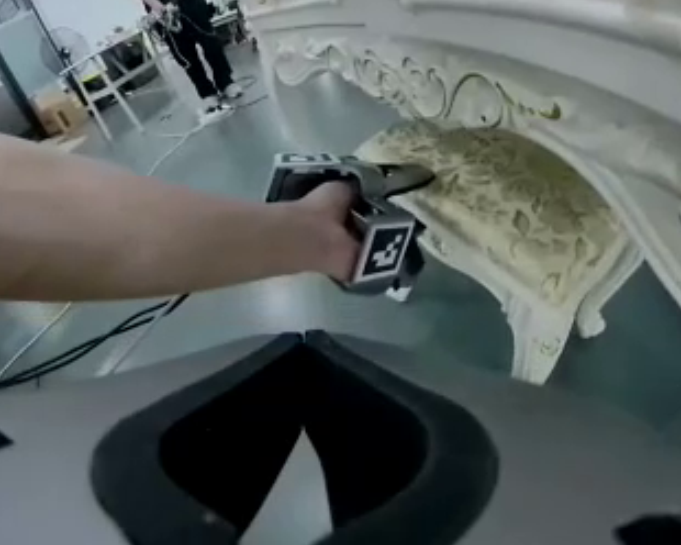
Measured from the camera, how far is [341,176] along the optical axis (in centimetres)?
31.6

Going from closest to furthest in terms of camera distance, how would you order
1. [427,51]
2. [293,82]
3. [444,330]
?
[427,51] < [293,82] < [444,330]

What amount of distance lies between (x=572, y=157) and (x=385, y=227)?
5.97 inches

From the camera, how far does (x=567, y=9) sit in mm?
83

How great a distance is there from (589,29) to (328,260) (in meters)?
0.23

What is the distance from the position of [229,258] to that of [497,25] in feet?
0.69

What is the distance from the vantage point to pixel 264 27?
384mm

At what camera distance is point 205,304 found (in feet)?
3.14

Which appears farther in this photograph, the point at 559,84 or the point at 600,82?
the point at 559,84

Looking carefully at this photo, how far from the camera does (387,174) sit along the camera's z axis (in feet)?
1.13

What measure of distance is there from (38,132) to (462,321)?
5676mm

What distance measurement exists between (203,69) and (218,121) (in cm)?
54.2

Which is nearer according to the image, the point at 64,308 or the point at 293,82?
the point at 293,82

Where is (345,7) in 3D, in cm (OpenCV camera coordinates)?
(1.1, -23.6, 23.9)

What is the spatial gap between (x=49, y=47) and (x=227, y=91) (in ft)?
13.19

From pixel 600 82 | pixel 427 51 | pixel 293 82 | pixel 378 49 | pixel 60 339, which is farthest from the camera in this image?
pixel 60 339

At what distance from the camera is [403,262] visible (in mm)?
320

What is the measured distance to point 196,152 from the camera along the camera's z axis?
65.48 inches

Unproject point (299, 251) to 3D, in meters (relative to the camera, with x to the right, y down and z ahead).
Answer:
(-0.031, -0.015, 0.258)

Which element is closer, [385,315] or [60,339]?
[385,315]

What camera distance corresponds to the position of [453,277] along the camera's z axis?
0.81 meters

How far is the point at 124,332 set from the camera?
957mm

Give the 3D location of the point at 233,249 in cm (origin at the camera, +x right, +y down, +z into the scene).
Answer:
(-7.2, -1.4, 22.2)
